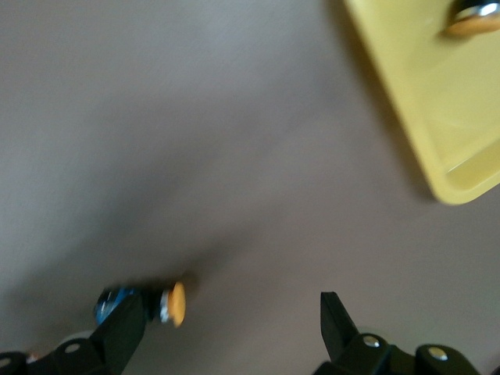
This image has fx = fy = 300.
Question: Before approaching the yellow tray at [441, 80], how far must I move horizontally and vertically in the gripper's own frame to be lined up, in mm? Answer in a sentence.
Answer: The sideways and vertical offset from the gripper's axis to the yellow tray at [441, 80] is 193 millimetres to the right and 148 millimetres up.

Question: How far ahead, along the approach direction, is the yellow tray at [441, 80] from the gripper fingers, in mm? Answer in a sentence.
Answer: The fingertips would draw level with the yellow tray at [441, 80] after a forward move of 138 millimetres.

